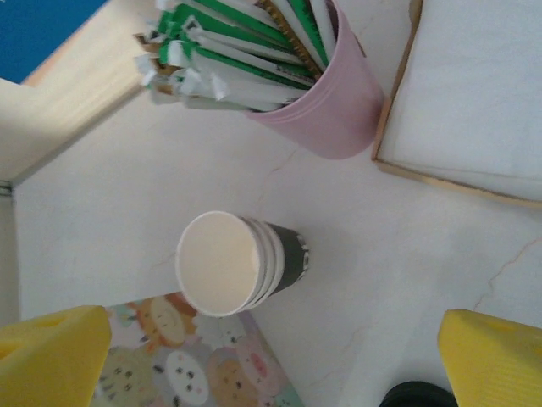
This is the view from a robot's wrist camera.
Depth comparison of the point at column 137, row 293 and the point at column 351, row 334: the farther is the point at column 137, row 293.
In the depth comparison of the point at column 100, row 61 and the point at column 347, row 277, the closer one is the point at column 347, row 277.
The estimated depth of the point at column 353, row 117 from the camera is 0.294 m.
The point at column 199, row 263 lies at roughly 0.296 m from the camera.
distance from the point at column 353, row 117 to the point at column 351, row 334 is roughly 0.226 m
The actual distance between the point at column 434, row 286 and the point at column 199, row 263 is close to 0.225 m.
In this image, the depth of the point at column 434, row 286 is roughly 0.321 m.
